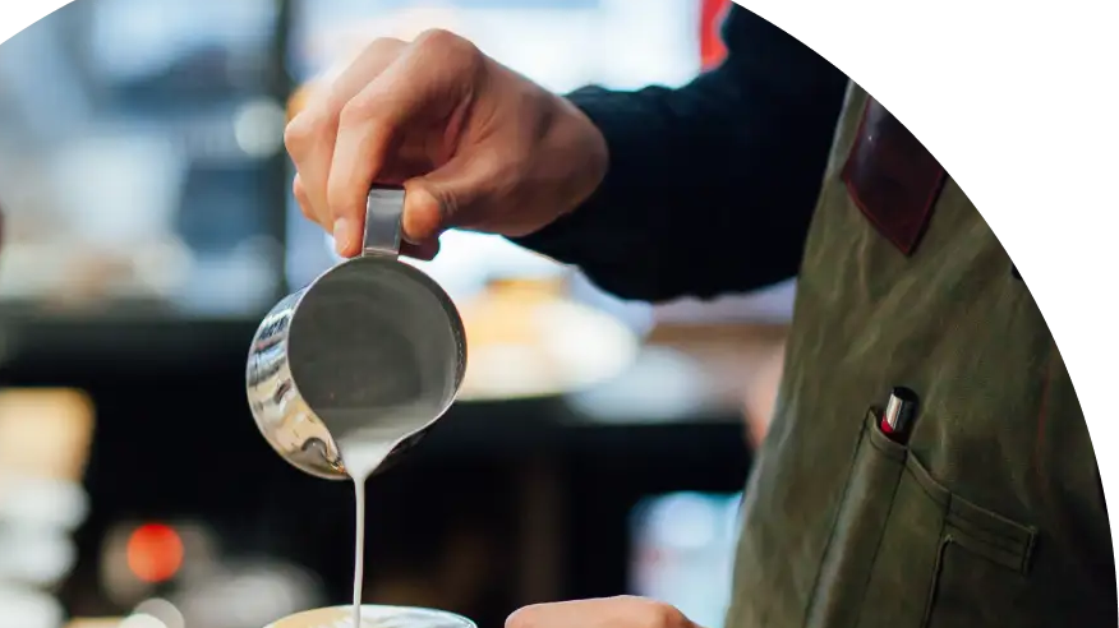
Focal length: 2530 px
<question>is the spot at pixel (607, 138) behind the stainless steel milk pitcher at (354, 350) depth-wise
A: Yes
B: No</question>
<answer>A: Yes</answer>
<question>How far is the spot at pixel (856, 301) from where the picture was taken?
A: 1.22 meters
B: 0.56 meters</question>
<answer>A: 1.22 meters</answer>
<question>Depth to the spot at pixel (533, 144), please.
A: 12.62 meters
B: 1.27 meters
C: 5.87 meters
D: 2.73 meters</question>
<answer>B: 1.27 meters</answer>
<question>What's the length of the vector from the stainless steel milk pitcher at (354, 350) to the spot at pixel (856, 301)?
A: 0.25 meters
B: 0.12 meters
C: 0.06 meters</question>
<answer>A: 0.25 meters</answer>
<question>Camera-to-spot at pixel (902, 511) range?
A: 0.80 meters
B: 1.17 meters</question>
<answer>B: 1.17 meters</answer>
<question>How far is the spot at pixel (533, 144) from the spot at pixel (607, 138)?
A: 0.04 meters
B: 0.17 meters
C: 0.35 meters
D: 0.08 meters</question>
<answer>D: 0.08 meters</answer>
